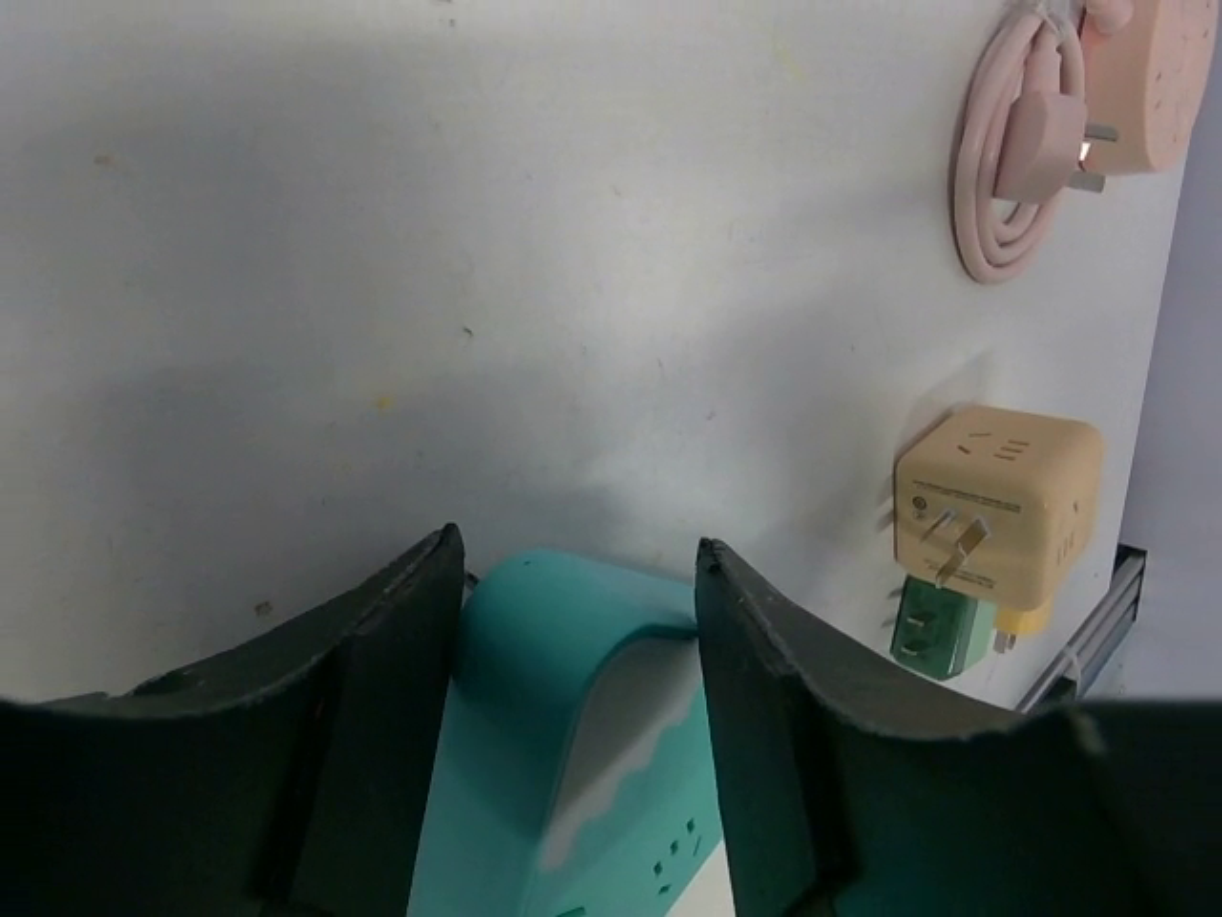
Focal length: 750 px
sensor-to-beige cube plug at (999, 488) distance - 26.1cm
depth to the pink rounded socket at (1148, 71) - 30.8cm
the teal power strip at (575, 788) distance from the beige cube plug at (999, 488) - 19.7cm
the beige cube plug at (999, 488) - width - 7.5cm
